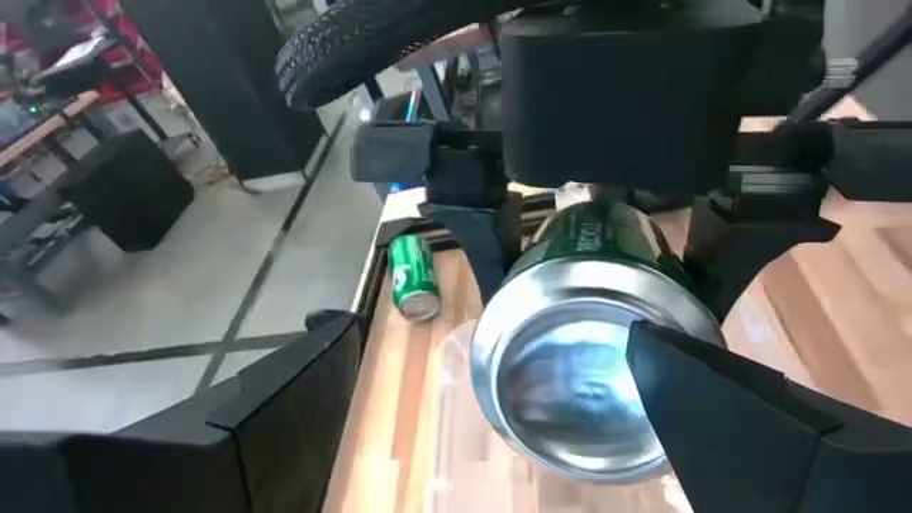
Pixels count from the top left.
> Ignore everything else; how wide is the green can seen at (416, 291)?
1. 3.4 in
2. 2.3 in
2
